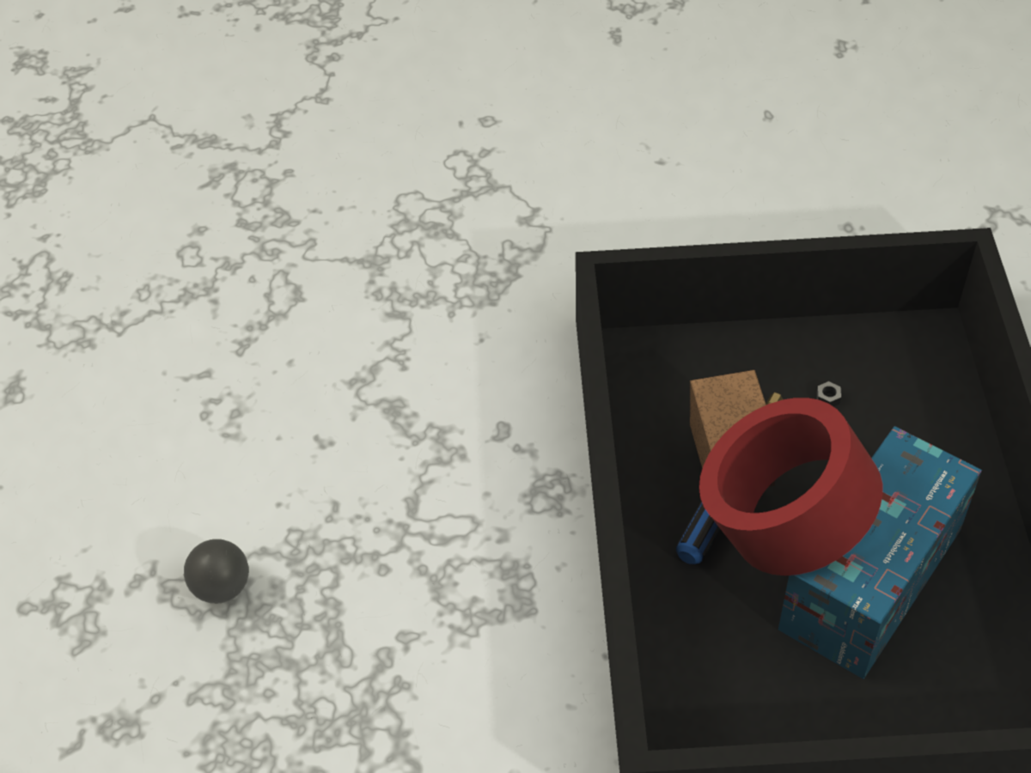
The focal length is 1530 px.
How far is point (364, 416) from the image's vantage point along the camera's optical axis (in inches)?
43.81

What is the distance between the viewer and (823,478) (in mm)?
902

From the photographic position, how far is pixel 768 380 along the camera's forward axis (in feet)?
3.665

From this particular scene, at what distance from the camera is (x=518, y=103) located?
1.318m

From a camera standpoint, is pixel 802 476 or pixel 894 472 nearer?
pixel 894 472

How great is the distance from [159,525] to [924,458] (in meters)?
0.517

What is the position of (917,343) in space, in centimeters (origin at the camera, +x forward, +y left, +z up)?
(113.4, -29.7, 3.1)

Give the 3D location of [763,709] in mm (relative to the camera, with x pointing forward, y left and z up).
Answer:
(956, -154, -201)

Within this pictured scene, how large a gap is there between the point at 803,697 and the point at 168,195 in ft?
2.157

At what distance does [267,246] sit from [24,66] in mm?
333

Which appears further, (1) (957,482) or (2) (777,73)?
(2) (777,73)

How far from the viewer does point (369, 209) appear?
1.244 metres

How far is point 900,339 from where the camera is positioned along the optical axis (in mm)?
1137

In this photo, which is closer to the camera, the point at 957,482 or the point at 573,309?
the point at 957,482

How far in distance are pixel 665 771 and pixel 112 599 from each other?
0.397 m

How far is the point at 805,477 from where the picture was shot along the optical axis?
41.85 inches

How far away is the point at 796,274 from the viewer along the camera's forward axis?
1.117 meters

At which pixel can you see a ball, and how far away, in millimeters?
(216, 571), 990 millimeters
